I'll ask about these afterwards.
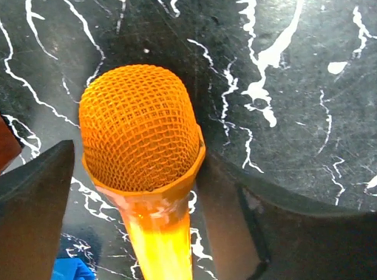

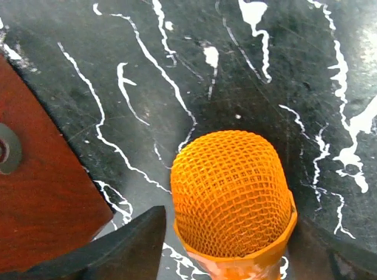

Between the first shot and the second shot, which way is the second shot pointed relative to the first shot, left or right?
left
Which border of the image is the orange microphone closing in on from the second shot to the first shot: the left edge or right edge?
left edge
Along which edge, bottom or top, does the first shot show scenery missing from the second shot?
bottom
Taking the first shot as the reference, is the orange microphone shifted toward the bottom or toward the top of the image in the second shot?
toward the bottom
